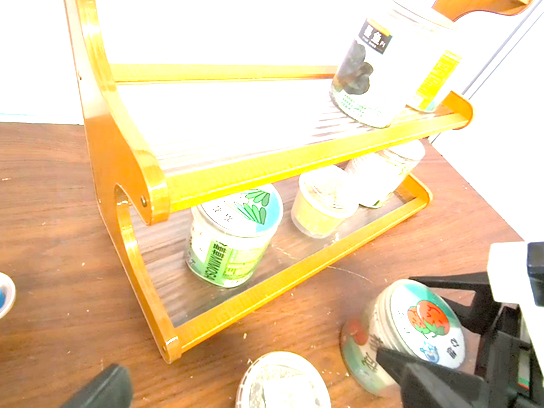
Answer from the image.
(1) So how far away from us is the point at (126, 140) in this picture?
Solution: 153 mm
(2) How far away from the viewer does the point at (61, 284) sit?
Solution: 258 mm
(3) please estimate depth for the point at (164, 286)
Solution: 284 mm
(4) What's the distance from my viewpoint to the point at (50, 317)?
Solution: 239 mm
